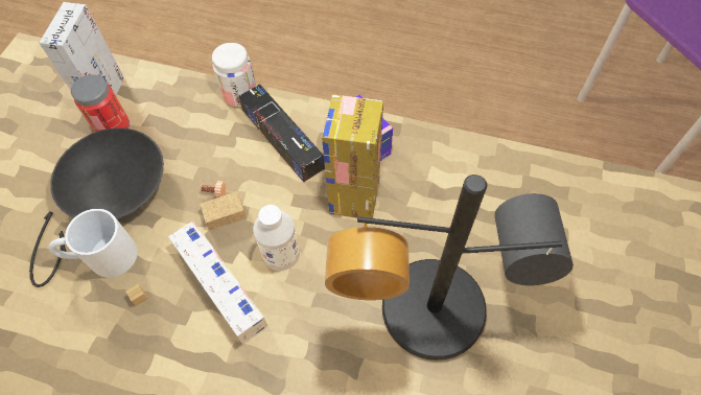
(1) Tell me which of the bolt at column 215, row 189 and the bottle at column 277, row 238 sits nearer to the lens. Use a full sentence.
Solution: For the bolt at column 215, row 189 versus the bottle at column 277, row 238, closer to the camera is the bottle.
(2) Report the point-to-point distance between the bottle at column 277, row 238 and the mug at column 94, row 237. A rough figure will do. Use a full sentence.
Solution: The segment joining the bottle at column 277, row 238 and the mug at column 94, row 237 has a length of 30 centimetres.
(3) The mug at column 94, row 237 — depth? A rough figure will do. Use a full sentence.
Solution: The camera's distance to the mug at column 94, row 237 comes out to 86 centimetres.
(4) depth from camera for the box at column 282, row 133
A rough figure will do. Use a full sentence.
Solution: The depth of the box at column 282, row 133 is 93 centimetres.
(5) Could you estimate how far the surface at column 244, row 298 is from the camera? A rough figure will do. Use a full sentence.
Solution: The depth at the surface at column 244, row 298 is 79 centimetres.
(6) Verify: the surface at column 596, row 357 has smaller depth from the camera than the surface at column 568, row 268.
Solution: no
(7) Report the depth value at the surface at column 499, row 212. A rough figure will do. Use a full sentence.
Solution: The depth at the surface at column 499, row 212 is 71 centimetres.
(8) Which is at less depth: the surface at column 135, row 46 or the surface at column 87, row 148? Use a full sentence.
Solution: Between the surface at column 87, row 148 and the surface at column 135, row 46, the nearer to the camera turns out to be the surface at column 87, row 148.
